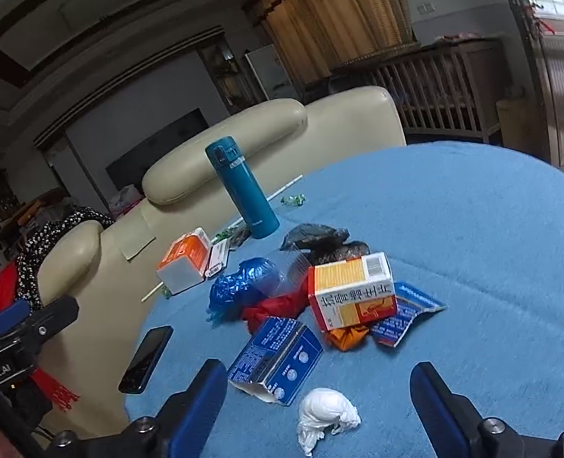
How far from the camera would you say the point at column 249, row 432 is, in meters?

around 0.257 m

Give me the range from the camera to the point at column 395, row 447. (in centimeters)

around 18.1 cm

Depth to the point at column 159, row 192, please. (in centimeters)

around 78.1 cm

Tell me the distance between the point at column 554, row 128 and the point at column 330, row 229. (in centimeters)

around 161.2 cm

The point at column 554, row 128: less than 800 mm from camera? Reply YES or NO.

NO

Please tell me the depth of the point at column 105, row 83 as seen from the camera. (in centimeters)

around 356.2 cm

